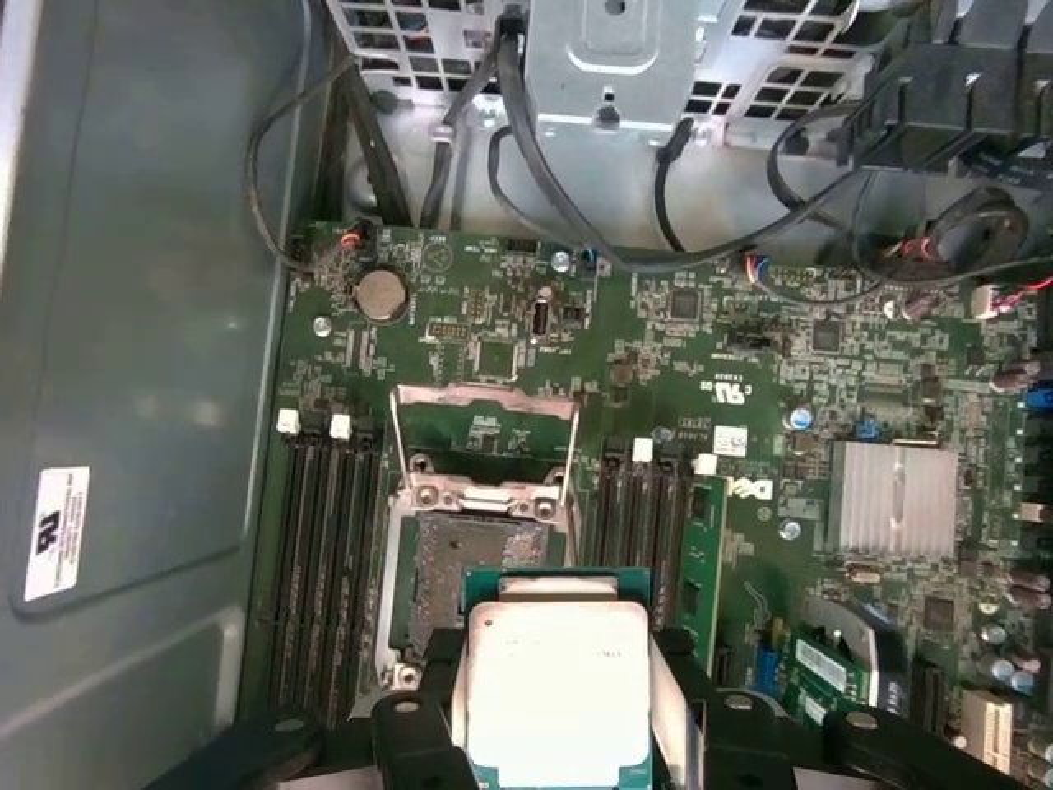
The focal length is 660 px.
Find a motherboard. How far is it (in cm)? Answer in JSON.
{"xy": [759, 451], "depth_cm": 26.0}
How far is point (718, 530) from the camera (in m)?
0.226
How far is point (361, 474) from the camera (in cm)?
26.0
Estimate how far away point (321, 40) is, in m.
0.272
